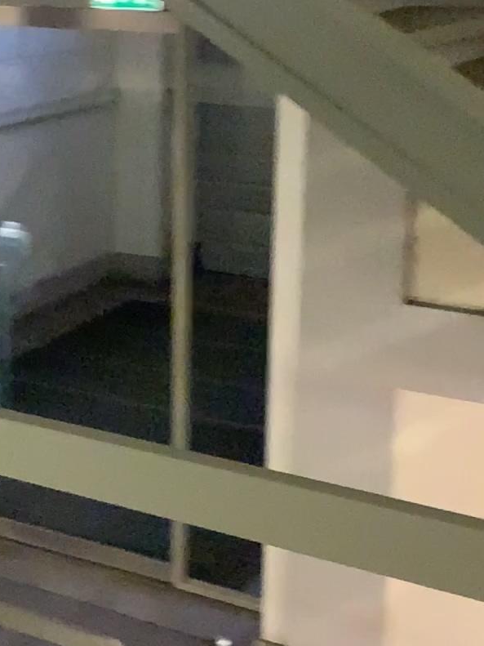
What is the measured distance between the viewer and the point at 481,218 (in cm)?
346

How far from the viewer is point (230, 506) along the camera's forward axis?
1.48 metres

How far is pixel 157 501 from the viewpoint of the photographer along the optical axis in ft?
5.03

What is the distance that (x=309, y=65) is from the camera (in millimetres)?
3576

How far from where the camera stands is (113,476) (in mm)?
1557

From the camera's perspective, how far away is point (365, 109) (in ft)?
11.7

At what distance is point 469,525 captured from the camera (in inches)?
54.9

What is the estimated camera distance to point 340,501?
4.73ft
